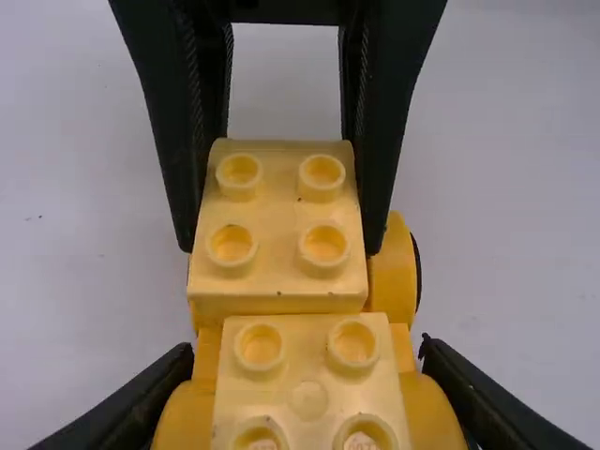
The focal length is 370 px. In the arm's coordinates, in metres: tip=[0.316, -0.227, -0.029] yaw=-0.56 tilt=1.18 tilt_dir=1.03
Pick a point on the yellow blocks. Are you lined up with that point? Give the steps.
Yellow blocks: pixel (309, 398)
Spot straight below the gripper: (309, 361)
Error right in the image ≈ 0.002 m
Error up in the image ≈ -0.018 m
Image right, in the arm's axes = (cos(yaw), sin(yaw)) = (cos(-0.56), sin(-0.56)) = (0.847, -0.531)
Image up, in the arm's axes = (-sin(yaw), cos(yaw)) = (0.531, 0.847)
Move = error right · image right + error up · image up = 0.002 · (0.847, -0.531) + (-0.018) · (0.531, 0.847) = (-0.008, -0.016) m
Goal = tip + move = (0.316, -0.227) + (-0.008, -0.016) = (0.308, -0.243) m
Distance to move = √((-0.008)² + (-0.016)²) = 0.018 m
Lined up (within 0.02 m)? 0.018 < 0.02, so yes
